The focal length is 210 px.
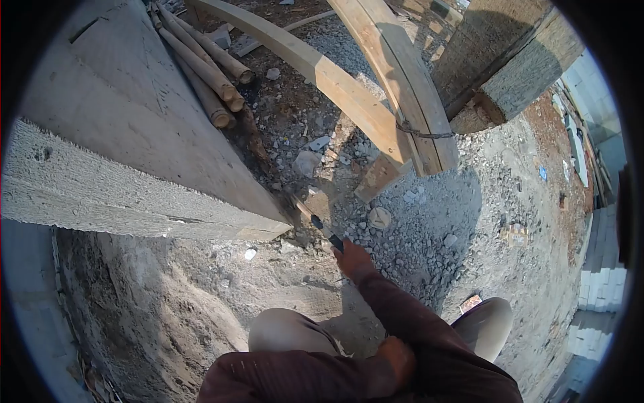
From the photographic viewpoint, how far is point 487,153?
0.656 m

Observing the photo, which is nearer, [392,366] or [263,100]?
[392,366]

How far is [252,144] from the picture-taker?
0.637 meters

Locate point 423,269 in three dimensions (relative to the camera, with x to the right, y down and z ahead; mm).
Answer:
(373, 185, 643)

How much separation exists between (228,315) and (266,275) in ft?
0.687

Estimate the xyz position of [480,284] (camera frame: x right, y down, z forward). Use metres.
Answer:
(0.661, 0.274, 0.606)

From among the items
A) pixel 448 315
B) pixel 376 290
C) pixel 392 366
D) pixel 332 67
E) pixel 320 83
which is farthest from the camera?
pixel 448 315

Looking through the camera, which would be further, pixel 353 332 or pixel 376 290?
pixel 353 332

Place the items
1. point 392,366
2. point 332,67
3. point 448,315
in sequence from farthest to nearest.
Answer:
point 448,315 → point 332,67 → point 392,366

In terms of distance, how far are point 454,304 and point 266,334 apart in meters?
0.698

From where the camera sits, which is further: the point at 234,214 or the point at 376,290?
the point at 376,290

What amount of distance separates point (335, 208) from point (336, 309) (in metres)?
0.331

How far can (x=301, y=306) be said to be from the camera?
0.614m

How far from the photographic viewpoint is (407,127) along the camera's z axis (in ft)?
0.622

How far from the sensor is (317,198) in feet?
2.239

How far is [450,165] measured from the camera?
7.39 inches

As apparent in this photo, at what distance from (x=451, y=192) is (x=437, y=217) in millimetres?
120

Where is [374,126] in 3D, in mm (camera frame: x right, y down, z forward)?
(91, -143, 295)

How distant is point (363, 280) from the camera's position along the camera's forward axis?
45.6 cm

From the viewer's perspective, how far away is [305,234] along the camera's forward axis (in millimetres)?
651

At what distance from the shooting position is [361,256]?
499 millimetres

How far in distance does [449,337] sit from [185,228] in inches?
16.45

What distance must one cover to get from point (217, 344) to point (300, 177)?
0.718m
